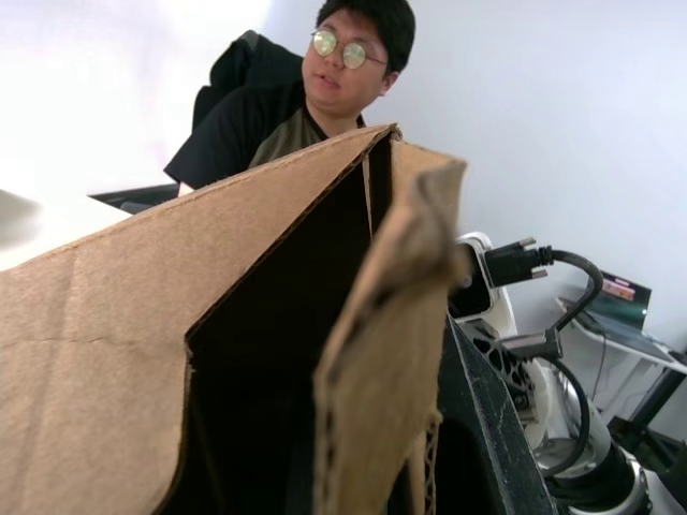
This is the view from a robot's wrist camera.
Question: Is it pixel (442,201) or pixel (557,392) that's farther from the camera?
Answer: Pixel (557,392).

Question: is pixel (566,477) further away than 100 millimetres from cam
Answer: Yep.

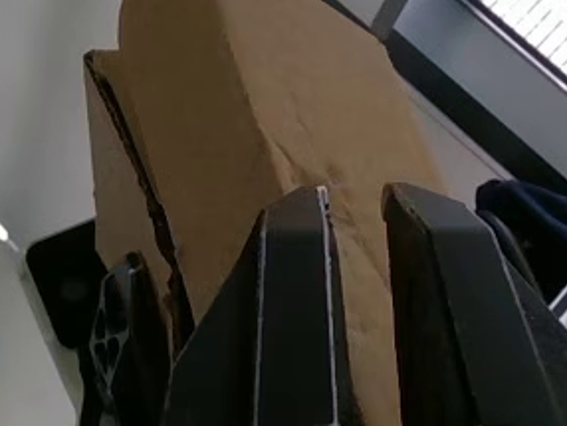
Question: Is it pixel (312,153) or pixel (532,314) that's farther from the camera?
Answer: Pixel (312,153).

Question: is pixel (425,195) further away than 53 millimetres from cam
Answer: Yep.

